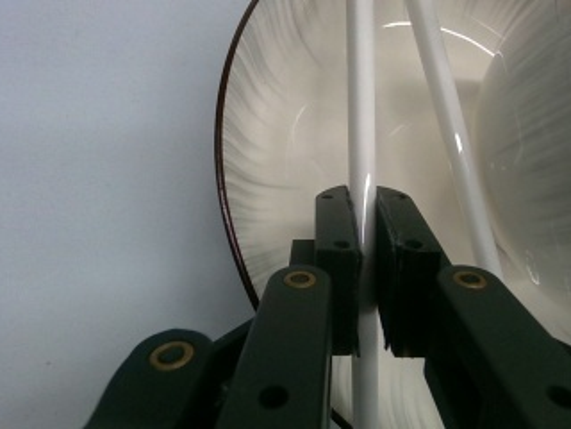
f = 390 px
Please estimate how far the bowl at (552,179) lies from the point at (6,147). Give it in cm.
13.5 centimeters

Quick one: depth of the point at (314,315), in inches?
2.5 inches

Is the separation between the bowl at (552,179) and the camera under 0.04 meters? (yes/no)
no

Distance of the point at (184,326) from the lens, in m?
0.110 meters

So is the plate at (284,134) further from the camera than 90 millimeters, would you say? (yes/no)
yes

